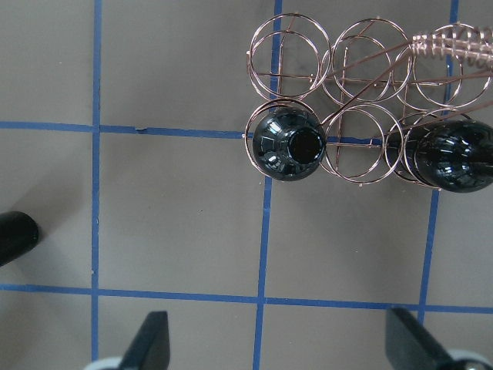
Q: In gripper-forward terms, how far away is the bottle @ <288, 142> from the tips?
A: 0.093m ahead.
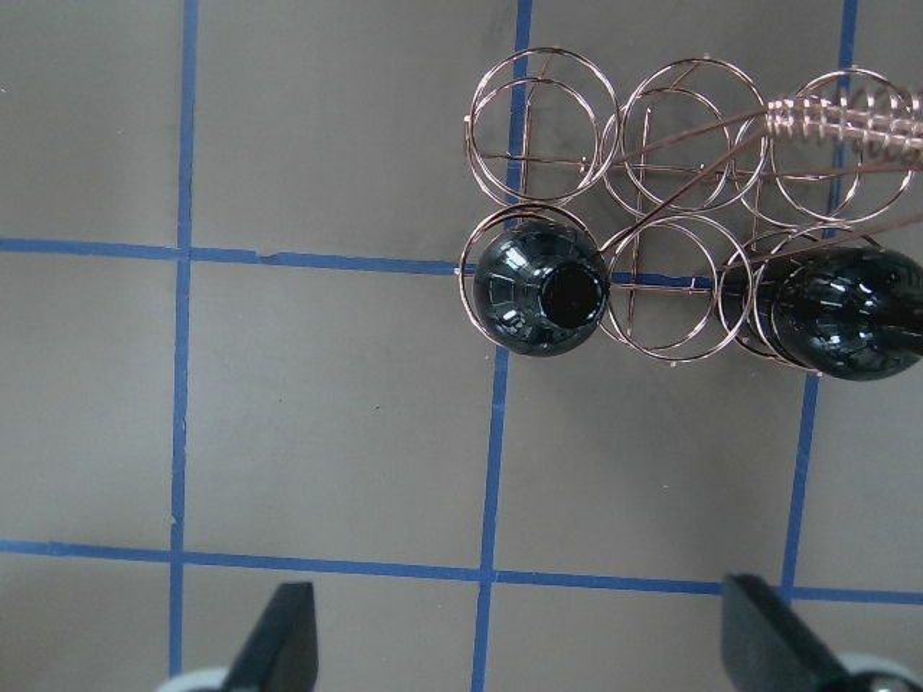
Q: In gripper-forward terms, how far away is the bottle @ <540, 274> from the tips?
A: 0.107m ahead.
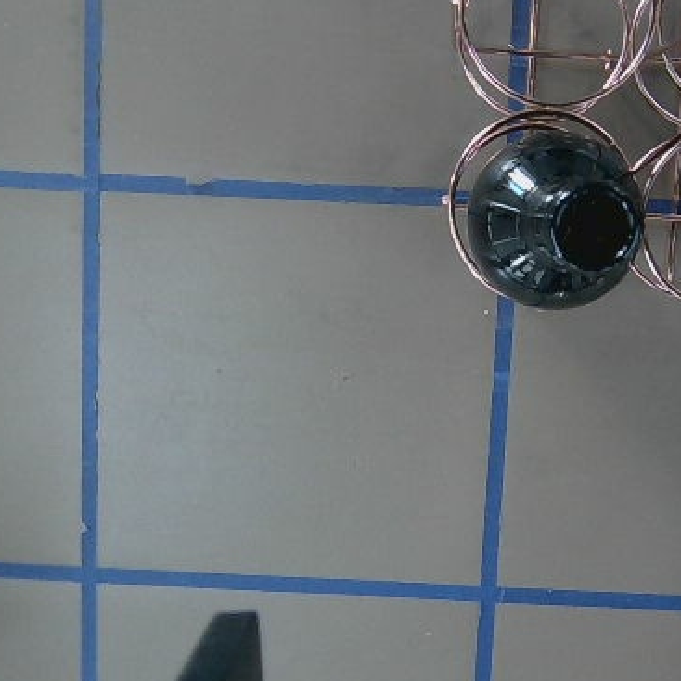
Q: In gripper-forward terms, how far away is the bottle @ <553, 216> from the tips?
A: 0.093m ahead.
